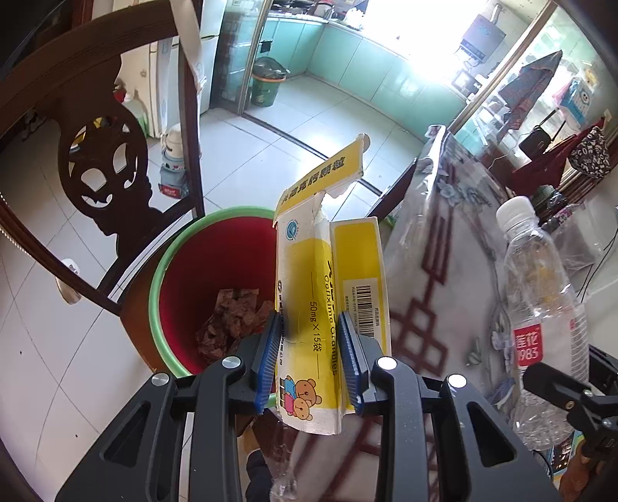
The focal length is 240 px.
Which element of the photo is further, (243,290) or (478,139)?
(478,139)

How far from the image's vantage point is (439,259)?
0.919 feet

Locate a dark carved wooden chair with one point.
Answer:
[104, 166]

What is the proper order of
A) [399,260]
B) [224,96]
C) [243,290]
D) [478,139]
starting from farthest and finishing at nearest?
[224,96] → [478,139] → [243,290] → [399,260]

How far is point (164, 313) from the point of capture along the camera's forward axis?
237mm

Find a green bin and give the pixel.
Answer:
[267, 81]

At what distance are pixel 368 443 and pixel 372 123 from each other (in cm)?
240.4

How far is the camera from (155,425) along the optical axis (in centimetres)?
4.3

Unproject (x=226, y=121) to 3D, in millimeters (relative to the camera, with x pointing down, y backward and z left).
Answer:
(-958, -1364, 572)

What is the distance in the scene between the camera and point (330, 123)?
1.711m

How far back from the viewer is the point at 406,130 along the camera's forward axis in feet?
7.204

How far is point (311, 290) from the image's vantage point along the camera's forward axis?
109 mm

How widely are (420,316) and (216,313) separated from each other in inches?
13.63

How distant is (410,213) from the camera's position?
0.326 metres

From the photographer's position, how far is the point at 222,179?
1140mm

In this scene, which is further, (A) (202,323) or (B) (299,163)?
(B) (299,163)

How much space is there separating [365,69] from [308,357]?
108.81 inches

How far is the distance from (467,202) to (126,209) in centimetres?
65.4

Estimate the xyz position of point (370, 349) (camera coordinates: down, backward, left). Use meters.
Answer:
(0.036, -0.088, -0.025)
